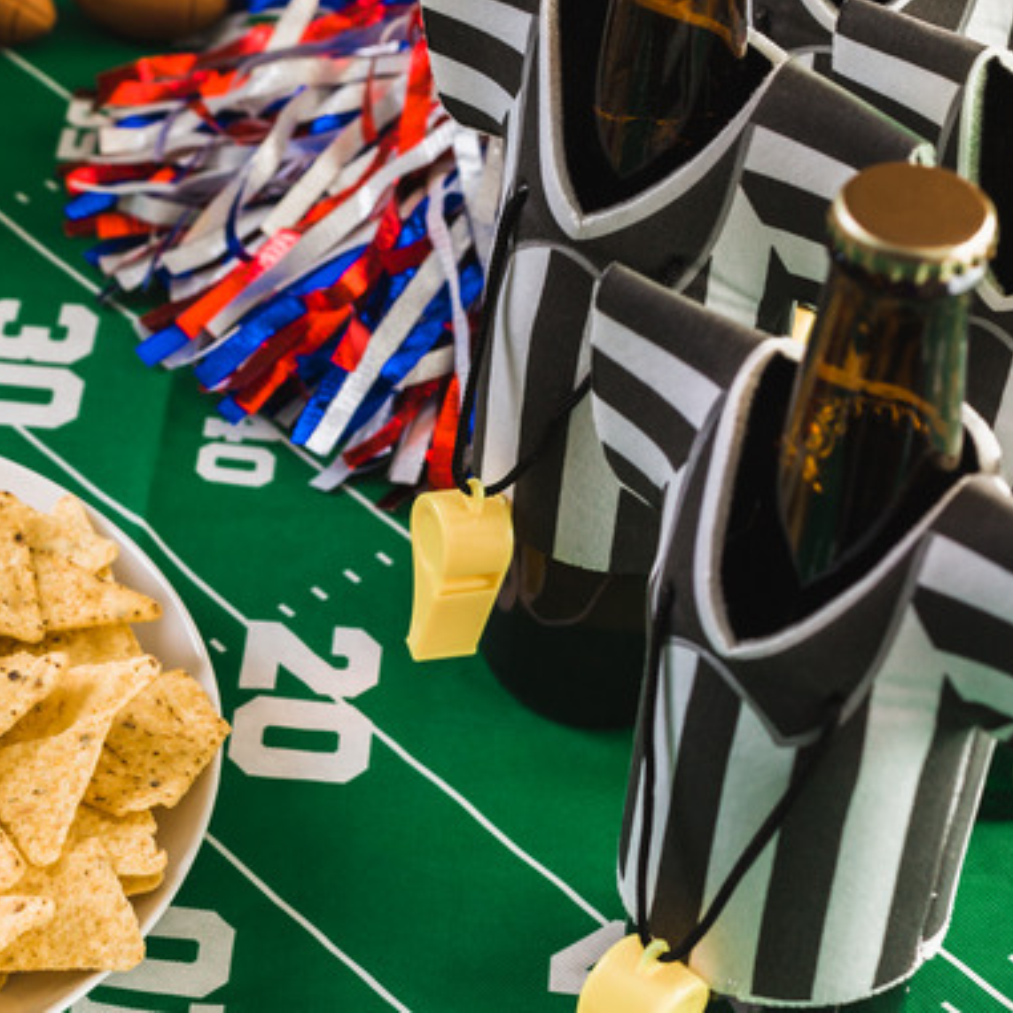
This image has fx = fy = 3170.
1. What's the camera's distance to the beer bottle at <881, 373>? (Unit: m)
Roughly 0.561 metres.
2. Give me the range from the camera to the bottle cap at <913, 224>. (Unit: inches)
Its depth is about 21.4 inches.
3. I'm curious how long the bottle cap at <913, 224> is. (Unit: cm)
That's around 2.9 centimetres.
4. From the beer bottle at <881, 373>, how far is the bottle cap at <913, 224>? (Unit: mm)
~31 millimetres
